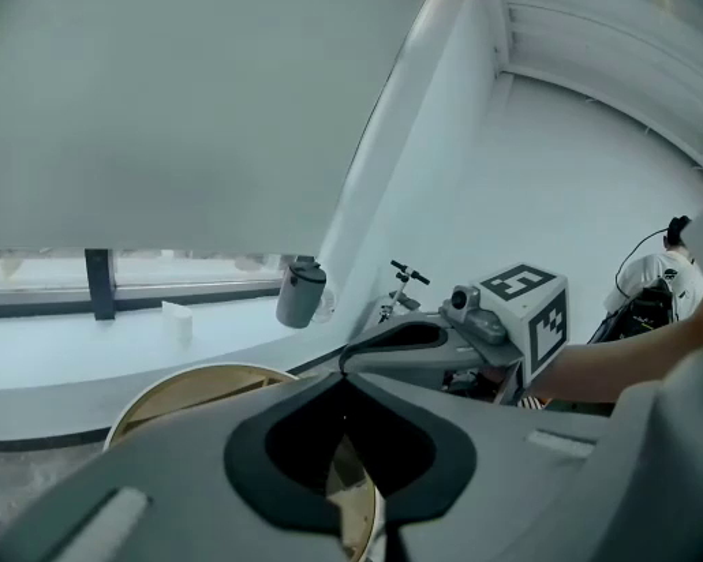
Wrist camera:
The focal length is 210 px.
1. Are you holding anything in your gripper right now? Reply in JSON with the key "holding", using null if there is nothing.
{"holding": null}
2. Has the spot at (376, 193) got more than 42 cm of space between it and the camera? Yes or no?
yes
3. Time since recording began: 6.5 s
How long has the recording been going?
6.5 seconds
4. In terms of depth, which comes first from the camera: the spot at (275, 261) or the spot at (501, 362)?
the spot at (501, 362)
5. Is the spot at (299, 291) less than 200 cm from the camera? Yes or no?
yes
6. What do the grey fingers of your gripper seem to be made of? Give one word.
Plastic
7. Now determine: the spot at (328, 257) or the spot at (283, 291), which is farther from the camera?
the spot at (328, 257)
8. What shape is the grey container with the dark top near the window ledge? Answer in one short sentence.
It is roughly cylindrical.
